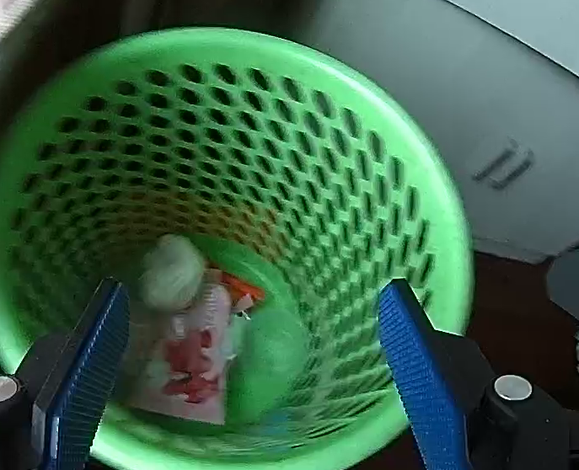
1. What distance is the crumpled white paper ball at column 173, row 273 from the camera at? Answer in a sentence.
Looking through the camera, the crumpled white paper ball at column 173, row 273 is about 402 millimetres away.
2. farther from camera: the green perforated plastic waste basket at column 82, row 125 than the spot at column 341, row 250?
no
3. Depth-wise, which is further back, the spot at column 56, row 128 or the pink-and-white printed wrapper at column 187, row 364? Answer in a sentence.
As for the spot at column 56, row 128 and the pink-and-white printed wrapper at column 187, row 364, the farther away is the pink-and-white printed wrapper at column 187, row 364.
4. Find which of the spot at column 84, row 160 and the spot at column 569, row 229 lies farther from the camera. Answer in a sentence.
In terms of distance to the camera, between the spot at column 84, row 160 and the spot at column 569, row 229 the larger belongs to the spot at column 569, row 229.
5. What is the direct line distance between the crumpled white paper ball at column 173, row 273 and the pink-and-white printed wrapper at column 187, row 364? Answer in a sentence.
A string stretched from the crumpled white paper ball at column 173, row 273 to the pink-and-white printed wrapper at column 187, row 364 would measure 80 millimetres.
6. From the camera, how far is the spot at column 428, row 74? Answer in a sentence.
Measured from the camera, the spot at column 428, row 74 is 595 millimetres away.
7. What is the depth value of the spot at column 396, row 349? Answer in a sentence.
The depth at the spot at column 396, row 349 is 112 millimetres.
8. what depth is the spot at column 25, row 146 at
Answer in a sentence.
Seen from the camera, the spot at column 25, row 146 lies at a depth of 256 millimetres.
